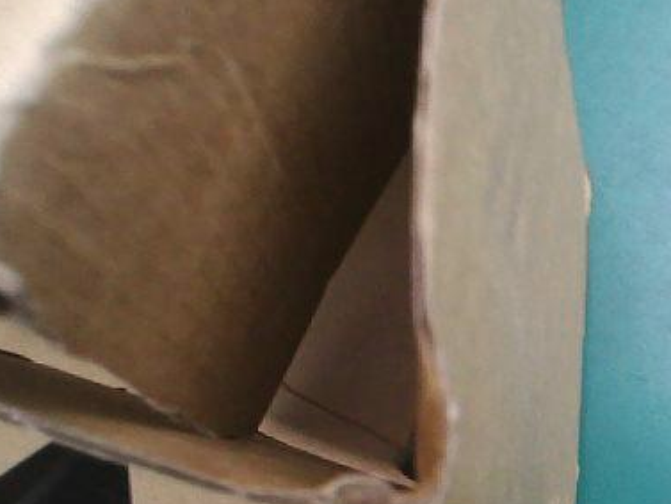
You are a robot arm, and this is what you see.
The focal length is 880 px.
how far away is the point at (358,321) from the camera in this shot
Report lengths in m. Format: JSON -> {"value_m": 0.273}
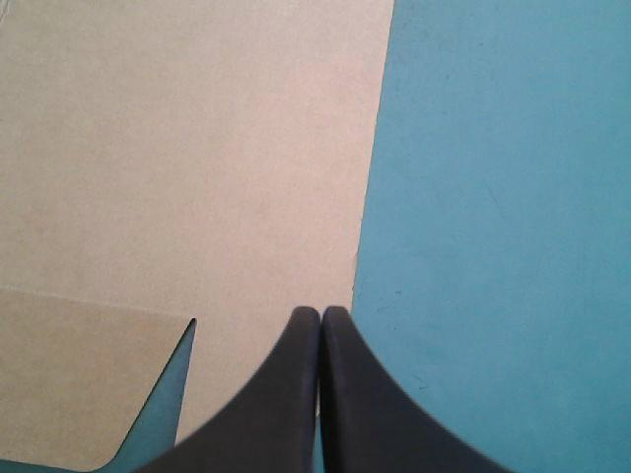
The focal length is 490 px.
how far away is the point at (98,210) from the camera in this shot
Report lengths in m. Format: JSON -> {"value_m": 0.324}
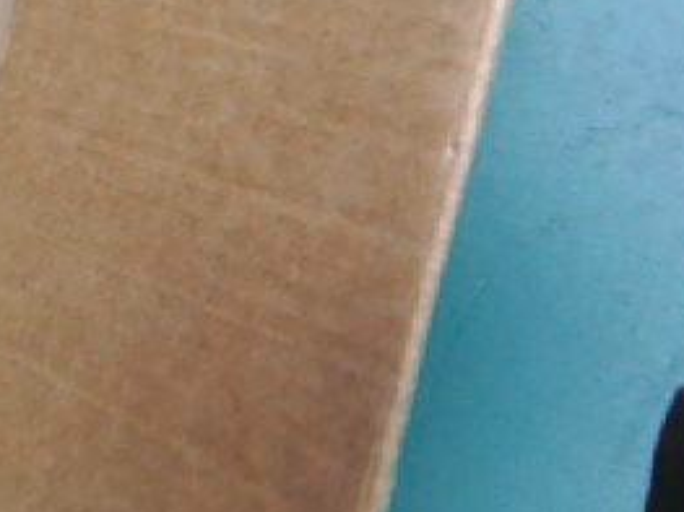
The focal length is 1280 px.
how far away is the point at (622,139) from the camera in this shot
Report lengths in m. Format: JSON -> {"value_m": 0.266}
